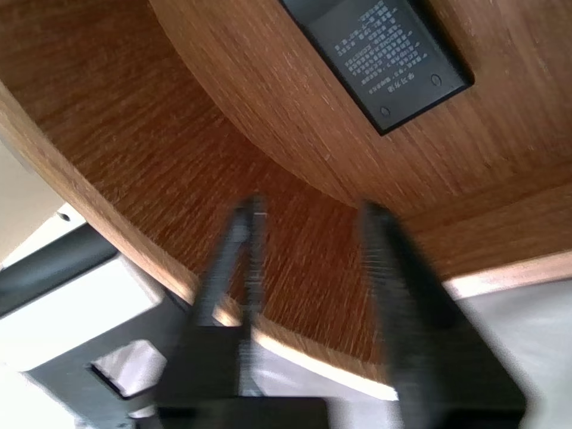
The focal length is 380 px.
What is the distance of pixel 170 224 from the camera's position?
0.627ft

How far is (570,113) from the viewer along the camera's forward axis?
18.7 centimetres

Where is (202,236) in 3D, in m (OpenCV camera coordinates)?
(-0.044, 0.011, 0.200)

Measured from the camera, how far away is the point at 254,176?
0.811 ft

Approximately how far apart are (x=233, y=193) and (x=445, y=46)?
13.3cm

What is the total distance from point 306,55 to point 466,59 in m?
0.081

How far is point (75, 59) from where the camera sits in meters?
0.180

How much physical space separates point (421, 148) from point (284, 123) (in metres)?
0.085

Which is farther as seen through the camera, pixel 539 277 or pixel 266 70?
pixel 266 70

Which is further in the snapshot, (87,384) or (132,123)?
(87,384)

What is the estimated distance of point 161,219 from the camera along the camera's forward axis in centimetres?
18.9

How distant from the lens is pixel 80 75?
0.181 meters

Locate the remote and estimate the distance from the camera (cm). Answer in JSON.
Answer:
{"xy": [376, 59], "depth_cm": 18.4}

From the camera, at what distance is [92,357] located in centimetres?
33.1

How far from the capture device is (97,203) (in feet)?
0.561

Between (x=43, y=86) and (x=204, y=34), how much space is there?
0.324 ft

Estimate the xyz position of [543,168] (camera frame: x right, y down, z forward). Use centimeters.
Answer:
(13.5, -2.4, 20.4)

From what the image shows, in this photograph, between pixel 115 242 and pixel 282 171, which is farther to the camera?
pixel 282 171
